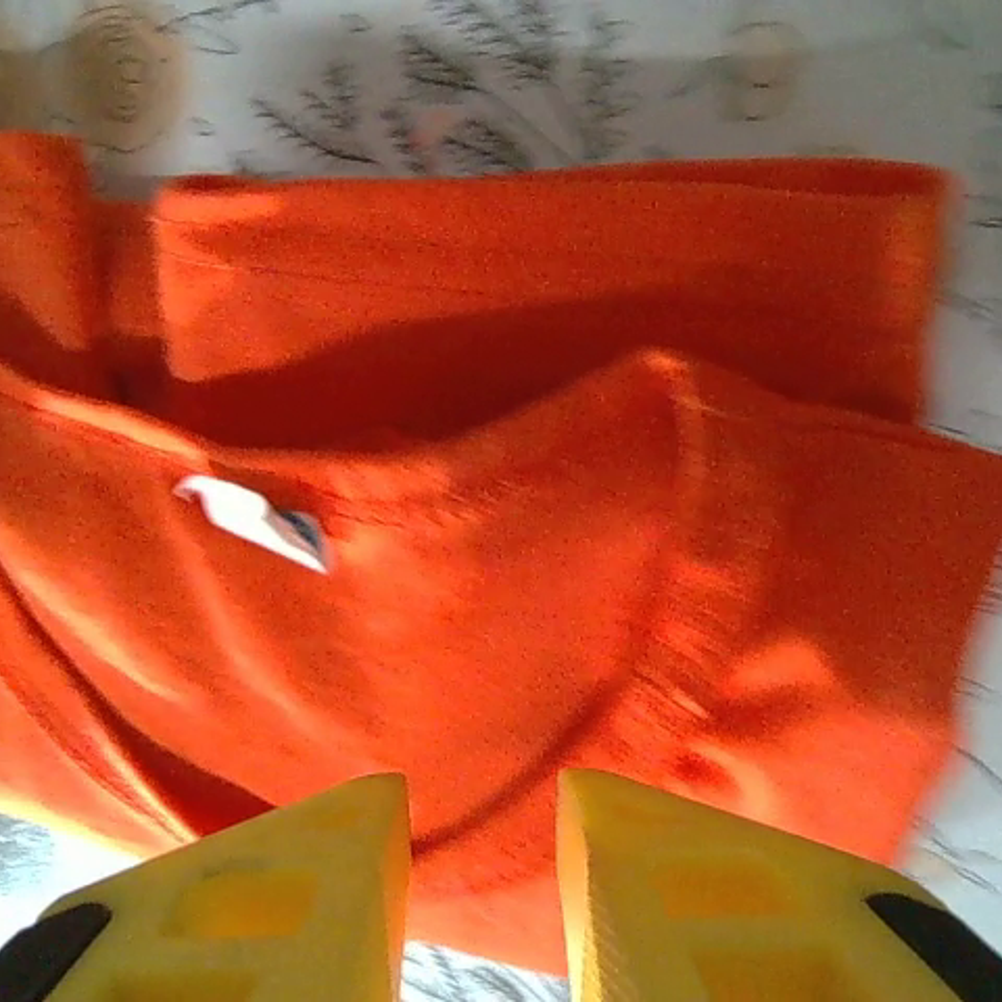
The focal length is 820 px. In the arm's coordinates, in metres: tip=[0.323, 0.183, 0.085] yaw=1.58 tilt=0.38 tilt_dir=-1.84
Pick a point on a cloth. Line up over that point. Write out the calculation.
Cloth: at (585, 416)
Spot straight below the gripper: (561, 666)
Gap right in the image ≈ 0.002 m
Gap up in the image ≈ 0.038 m
Image right, in the arm's axes = (cos(yaw), sin(yaw)) = (cos(1.58), sin(1.58)) = (-0.009, 1.000)
Image up, in the arm's axes = (-sin(yaw), cos(yaw)) = (-1.000, -0.009)
Move = gap right · image right + gap up · image up = 0.002 · (-0.009, 1.000) + 0.038 · (-1.000, -0.009) = (-0.038, 0.002) m
Goal = tip + move = (0.323, 0.183) + (-0.038, 0.002) = (0.285, 0.185) m
Distance to move = √((-0.038)² + 0.002²) = 0.038 m
Lined up before moving (within 0.02 m)? 0.038 ≥ 0.02, so no
